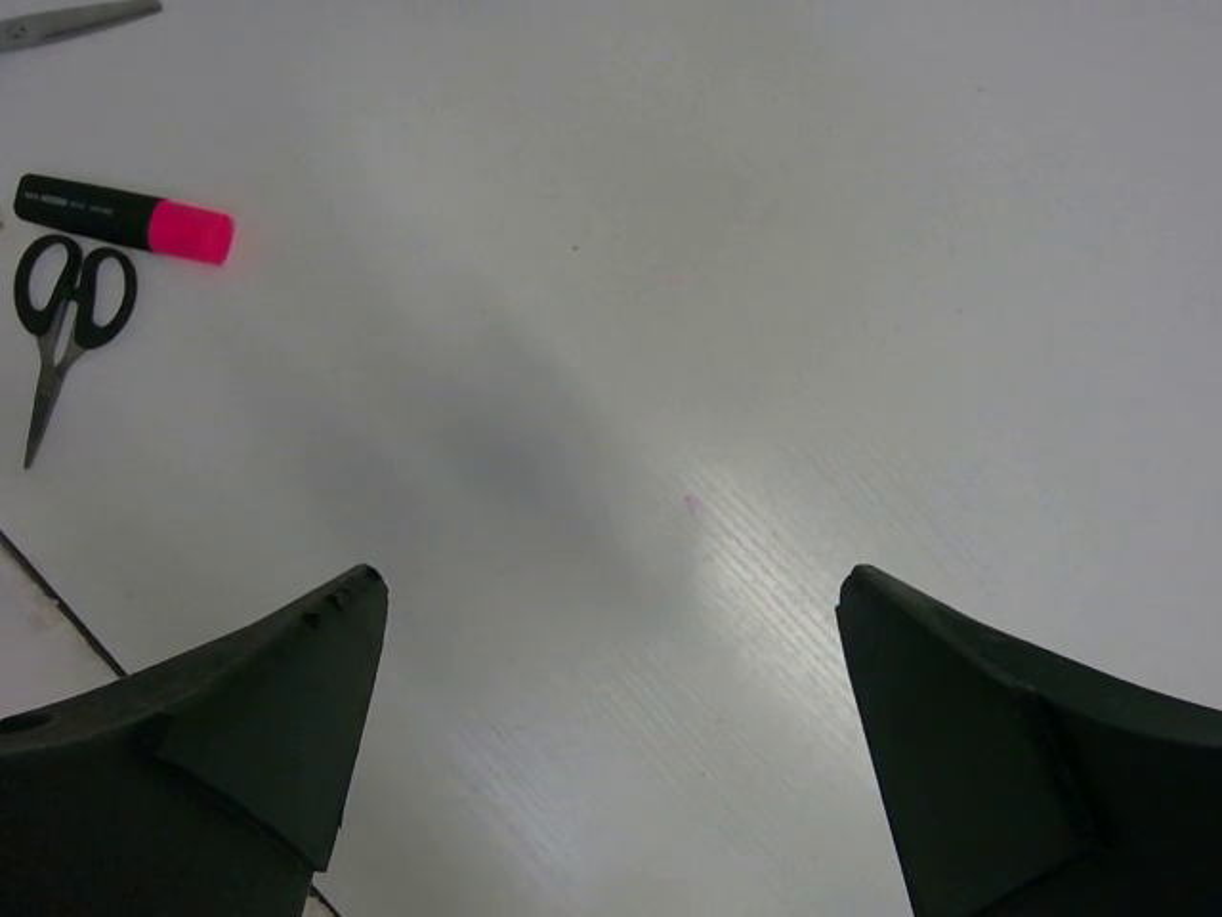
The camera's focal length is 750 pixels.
### How long is the pink-and-black marker at pixel column 121, row 218 physically? Roughly is fine. Don't use digits.
Ten centimetres

### Does the pink-and-black marker at pixel column 121, row 218 surpass 1 centimetre in width?
Yes

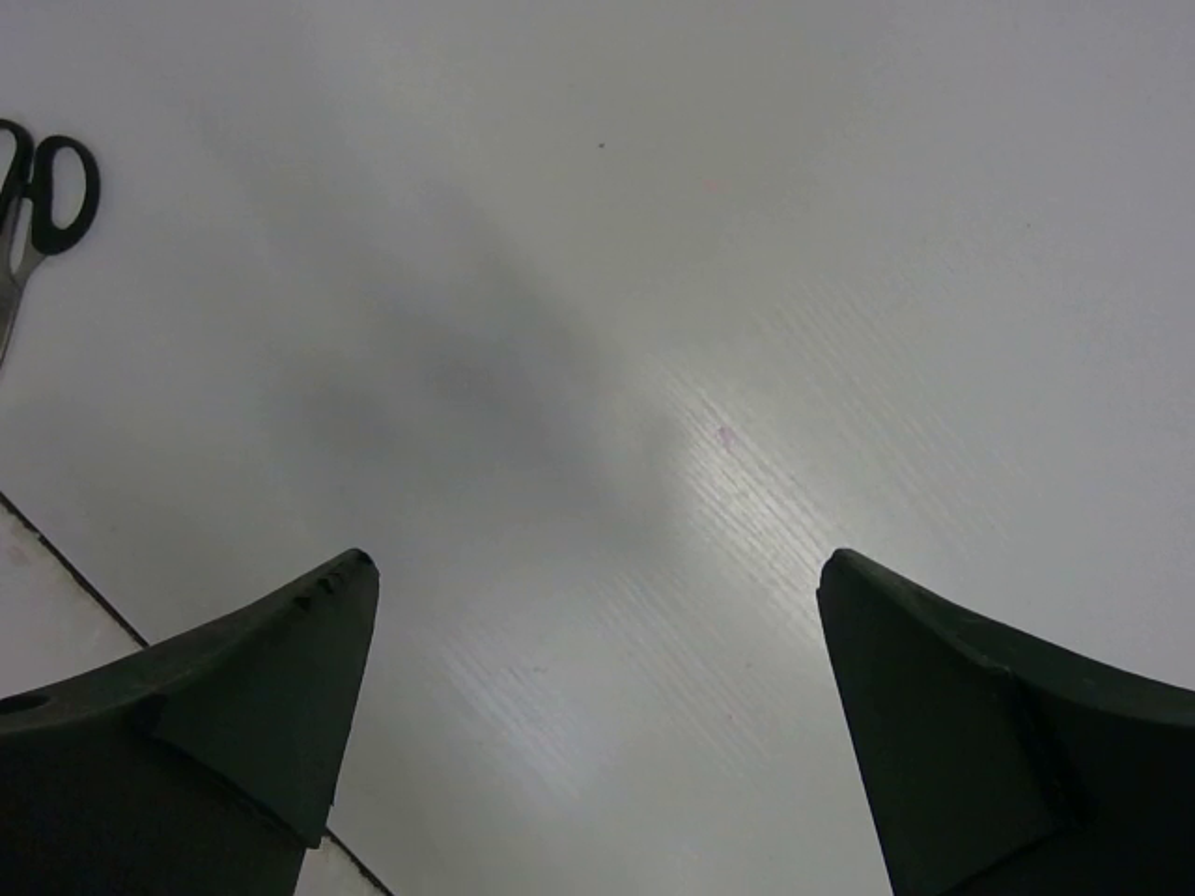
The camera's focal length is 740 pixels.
### How long is the scissor handle at pixel column 47, row 238 physically? Roughly is fine. Don't use digits.
Five centimetres

### Does the scissor handle at pixel column 47, row 238 surpass 5 centimetres in width?
No

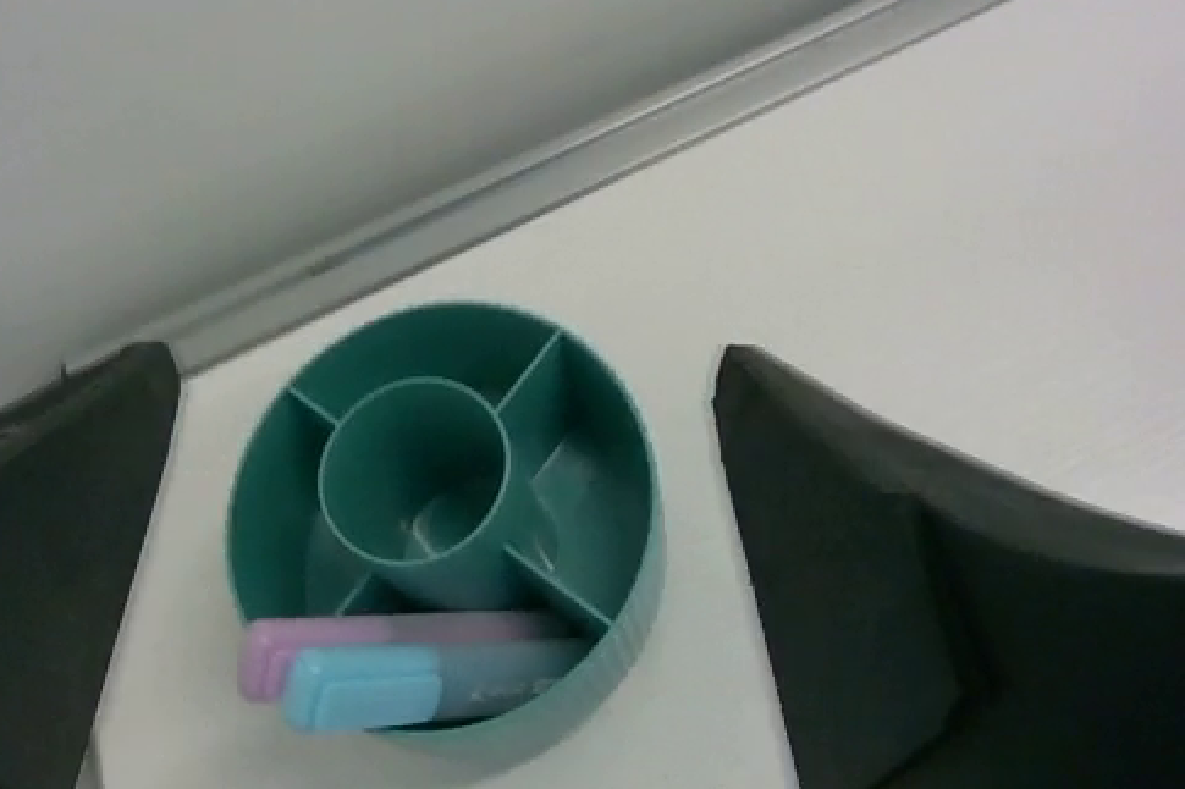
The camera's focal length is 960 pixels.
### How long is the blue cap at pixel column 350, row 687 physically? Roughly is fine. Don't use digits.
Five centimetres

### Does the blue cap at pixel column 350, row 687 surpass 1.1 centimetres in width?
Yes

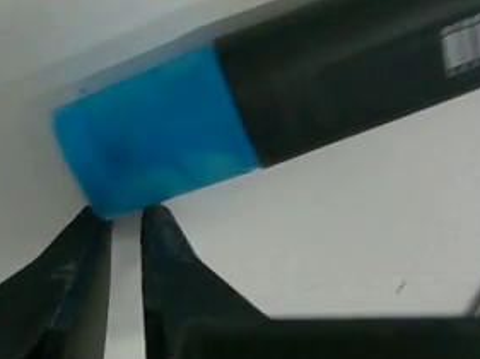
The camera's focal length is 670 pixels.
### How long is the light-blue cap at pixel column 156, row 135 physically? Roughly is fine. Don't use digits.
Three centimetres

### Does the light-blue cap at pixel column 156, row 135 surpass 6 centimetres in width?
No

